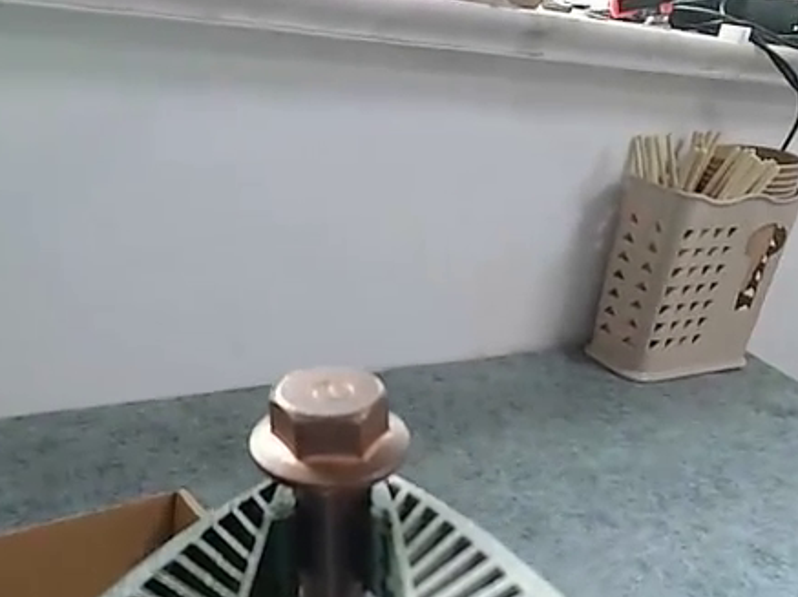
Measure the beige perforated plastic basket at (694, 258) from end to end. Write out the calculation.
Real size ≈ 14.9 cm
Edges: (671, 376), (711, 200)
Size in pixels = √((711 − 671)² + (376 − 200)²) = 180 px
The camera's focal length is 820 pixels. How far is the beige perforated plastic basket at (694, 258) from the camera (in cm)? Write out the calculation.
Depth = focal length × real size / size in pixels = 820 × 14.9 / 180 = 67.9 cm
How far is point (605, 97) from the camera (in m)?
0.613
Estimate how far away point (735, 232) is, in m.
0.635
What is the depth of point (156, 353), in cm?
53.0
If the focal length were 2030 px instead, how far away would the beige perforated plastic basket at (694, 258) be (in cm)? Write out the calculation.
Depth = focal length × real size / size in pixels = 2030 × 14.9 / 180 = 168.0 cm
